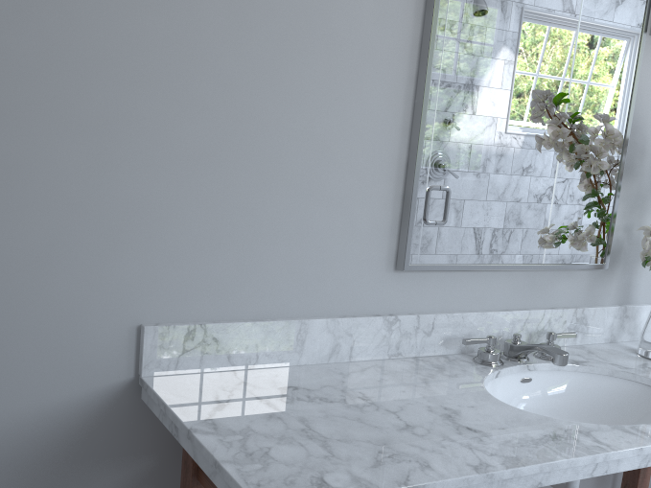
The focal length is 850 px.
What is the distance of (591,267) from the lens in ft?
7.62

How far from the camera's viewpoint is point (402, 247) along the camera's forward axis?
2.03 metres

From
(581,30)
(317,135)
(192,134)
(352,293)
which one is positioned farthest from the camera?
(581,30)

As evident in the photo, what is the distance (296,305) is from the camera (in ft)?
6.36

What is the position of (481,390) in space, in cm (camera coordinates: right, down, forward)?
(35, 33, 189)

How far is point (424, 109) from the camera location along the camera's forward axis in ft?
6.45

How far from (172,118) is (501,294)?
3.27 ft

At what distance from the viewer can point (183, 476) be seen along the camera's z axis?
5.98 ft

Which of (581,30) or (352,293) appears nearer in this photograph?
(352,293)

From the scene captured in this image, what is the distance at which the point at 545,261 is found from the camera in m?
2.24

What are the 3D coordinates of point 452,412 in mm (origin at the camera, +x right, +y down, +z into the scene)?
(261, 347, 1727)

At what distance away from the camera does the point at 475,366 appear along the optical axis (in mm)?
2069

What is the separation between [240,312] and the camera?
1.87 m

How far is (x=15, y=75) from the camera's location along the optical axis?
1.58m

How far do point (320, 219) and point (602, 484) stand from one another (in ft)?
4.42

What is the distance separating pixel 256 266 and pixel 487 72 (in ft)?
2.38

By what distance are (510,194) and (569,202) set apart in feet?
0.68

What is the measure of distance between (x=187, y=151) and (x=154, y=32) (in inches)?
9.4

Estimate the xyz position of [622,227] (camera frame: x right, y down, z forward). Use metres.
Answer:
(0.85, -0.05, 2.39)

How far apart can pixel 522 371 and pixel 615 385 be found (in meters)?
0.26

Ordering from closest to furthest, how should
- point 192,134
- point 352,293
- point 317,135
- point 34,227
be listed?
point 34,227
point 192,134
point 317,135
point 352,293

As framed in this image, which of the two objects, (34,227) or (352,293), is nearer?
(34,227)

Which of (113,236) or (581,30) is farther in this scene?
(581,30)
